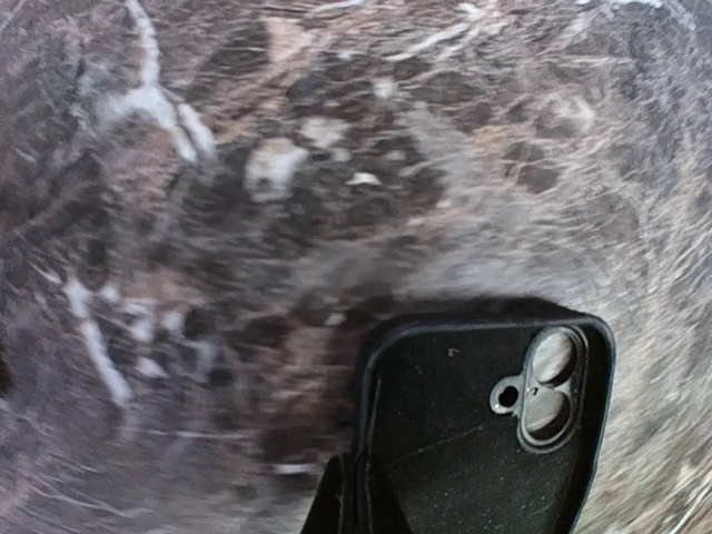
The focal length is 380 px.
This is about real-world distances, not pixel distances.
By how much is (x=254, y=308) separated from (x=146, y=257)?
0.032 meters

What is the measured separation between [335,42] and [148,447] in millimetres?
126

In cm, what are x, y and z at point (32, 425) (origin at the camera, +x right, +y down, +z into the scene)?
(-10.6, 5.3, 9.0)

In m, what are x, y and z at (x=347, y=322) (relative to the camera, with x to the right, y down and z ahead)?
(0.000, 0.013, 0.095)

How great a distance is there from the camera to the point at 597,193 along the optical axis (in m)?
0.098

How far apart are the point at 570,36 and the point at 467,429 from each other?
0.127 meters

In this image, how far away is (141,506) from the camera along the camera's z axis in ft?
0.314

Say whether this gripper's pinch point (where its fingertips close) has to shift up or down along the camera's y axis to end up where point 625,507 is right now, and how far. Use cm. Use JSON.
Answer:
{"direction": "down", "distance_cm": 5.1}

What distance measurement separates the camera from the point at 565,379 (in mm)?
101

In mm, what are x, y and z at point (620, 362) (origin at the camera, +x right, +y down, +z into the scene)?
(93, 32, 104)

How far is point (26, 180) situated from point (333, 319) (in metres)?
0.101

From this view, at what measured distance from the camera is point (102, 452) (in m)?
0.093

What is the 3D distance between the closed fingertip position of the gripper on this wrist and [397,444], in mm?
14

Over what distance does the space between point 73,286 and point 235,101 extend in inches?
2.67

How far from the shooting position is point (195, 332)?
3.64 inches

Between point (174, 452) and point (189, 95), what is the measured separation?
0.100 meters

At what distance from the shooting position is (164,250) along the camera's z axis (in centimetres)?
9.0

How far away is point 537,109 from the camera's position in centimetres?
9.5

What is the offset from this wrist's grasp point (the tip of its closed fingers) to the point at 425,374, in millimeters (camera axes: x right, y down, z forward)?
(18, -27, 3)

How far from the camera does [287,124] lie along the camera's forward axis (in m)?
0.090

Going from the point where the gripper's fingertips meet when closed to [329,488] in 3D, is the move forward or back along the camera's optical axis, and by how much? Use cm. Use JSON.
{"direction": "back", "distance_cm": 1.9}

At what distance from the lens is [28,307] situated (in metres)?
0.088
